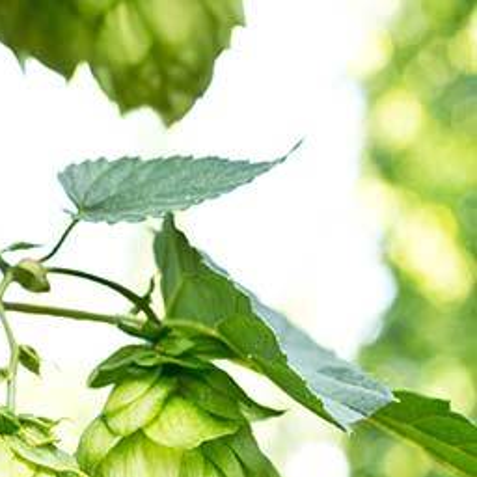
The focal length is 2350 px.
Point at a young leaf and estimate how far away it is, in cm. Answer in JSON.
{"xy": [261, 336], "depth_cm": 30.5}
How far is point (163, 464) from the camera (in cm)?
31.2
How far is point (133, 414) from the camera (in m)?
0.31
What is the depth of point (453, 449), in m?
0.33
